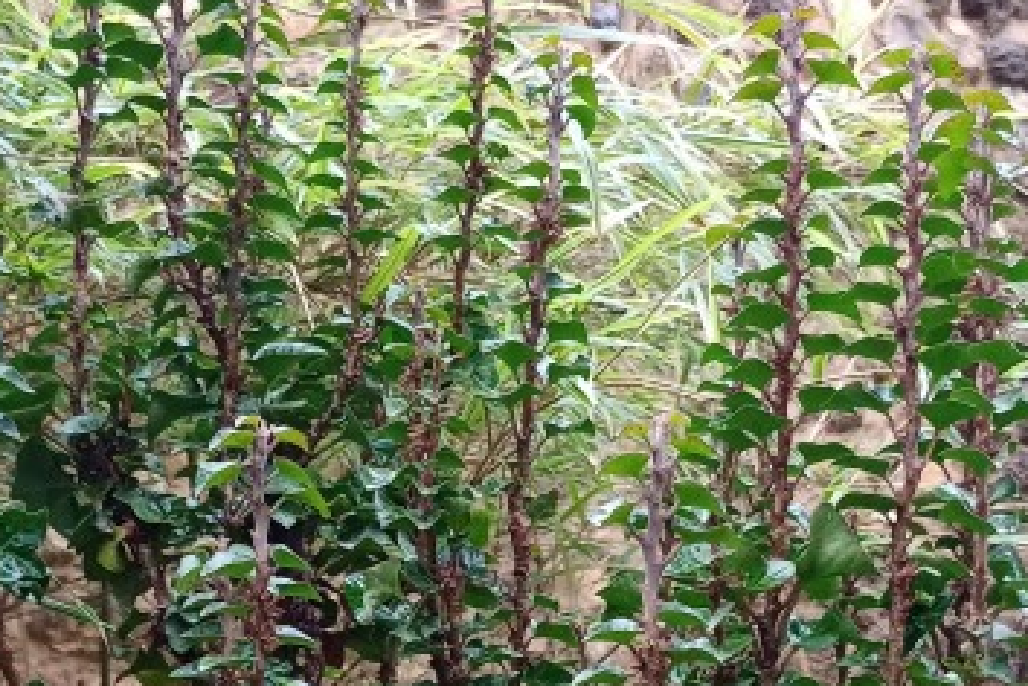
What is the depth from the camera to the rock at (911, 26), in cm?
285.0
